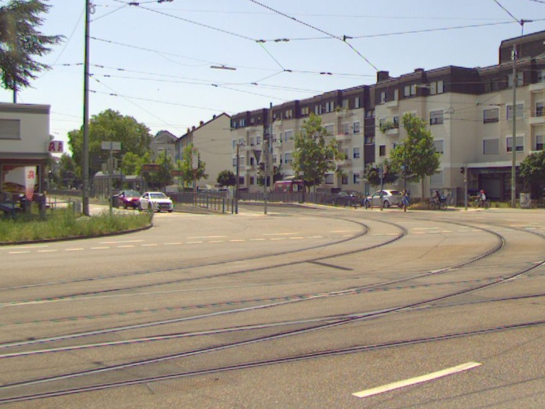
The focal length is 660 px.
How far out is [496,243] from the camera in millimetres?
16738

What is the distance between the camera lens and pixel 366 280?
10.7 m

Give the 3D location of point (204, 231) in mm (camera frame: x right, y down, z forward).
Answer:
(-2214, 829, 22059)

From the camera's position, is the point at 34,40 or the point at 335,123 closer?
the point at 34,40

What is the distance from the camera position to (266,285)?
10.1 metres

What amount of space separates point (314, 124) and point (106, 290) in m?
59.0

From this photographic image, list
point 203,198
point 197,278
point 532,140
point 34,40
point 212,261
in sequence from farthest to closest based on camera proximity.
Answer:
point 532,140 > point 203,198 > point 34,40 > point 212,261 > point 197,278

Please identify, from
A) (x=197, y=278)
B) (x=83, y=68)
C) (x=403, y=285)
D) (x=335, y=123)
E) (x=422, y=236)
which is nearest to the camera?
(x=403, y=285)

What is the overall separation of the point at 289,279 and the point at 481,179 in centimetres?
5494

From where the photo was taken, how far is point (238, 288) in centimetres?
979

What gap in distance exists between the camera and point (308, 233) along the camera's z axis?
816 inches

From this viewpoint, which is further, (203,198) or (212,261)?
(203,198)

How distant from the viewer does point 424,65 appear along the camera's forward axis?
6372 centimetres

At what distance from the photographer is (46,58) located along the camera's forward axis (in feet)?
114

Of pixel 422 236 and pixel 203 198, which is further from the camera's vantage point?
pixel 203 198

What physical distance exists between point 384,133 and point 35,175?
118 ft

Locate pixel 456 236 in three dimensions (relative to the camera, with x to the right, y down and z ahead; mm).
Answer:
(5440, 899, 19332)

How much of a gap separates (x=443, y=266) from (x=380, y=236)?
690cm

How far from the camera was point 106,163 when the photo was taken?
37.6m

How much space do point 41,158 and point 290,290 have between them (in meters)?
43.5

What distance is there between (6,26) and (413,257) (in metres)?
24.2

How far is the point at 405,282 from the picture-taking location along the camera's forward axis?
10.4 meters

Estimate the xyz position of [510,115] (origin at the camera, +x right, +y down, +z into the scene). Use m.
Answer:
(18.39, -6.60, 50.17)
